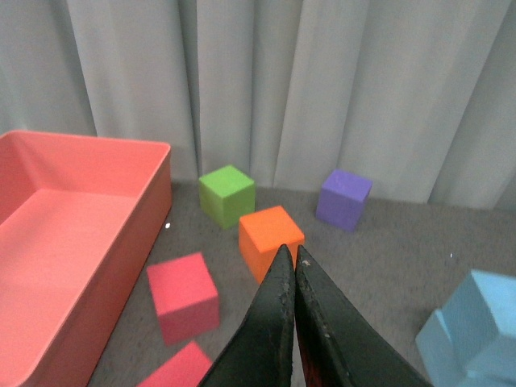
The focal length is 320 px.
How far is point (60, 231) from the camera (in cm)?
45.5
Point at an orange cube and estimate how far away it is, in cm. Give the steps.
Position in the image: (268, 229)
Edges: (242, 253), (297, 227)
Apparent size = sqrt((297 - 242)**2 + (253 - 227)**2) = 61 px
Physical size ~ 8.1 cm
Depth = focal length * physical size / apparent size = 320 * 8.1 / 61 = 42.5 cm
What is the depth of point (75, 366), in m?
0.263
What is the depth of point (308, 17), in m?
0.390
